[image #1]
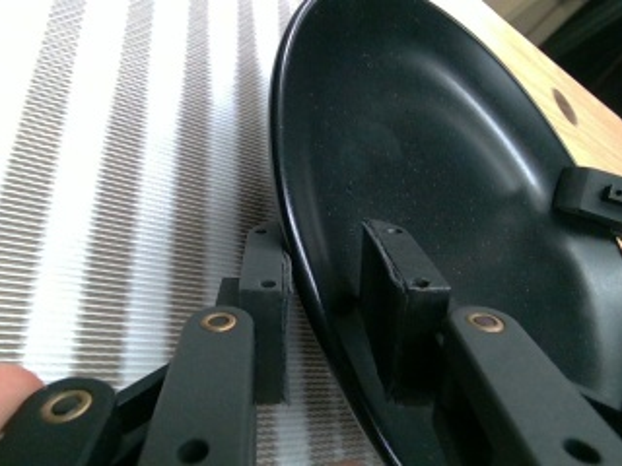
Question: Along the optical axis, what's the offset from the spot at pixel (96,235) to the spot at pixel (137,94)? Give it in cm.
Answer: 2.5cm

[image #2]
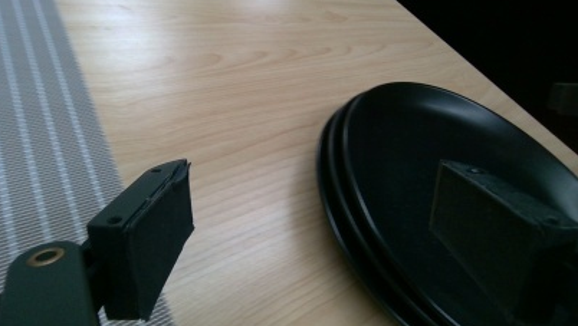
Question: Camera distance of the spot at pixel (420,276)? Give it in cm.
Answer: 14.9cm

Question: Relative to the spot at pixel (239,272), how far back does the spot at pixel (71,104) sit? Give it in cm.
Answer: 2.6cm

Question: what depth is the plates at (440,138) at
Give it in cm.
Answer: 26.3cm

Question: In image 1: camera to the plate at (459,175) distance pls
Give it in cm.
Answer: 20.5cm

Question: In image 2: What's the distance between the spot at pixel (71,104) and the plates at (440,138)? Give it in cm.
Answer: 27.5cm

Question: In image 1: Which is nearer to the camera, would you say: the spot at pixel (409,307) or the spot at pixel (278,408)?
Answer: the spot at pixel (409,307)

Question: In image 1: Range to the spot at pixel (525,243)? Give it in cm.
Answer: 21.2cm

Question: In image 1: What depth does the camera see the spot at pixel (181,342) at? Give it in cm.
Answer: 6.4cm

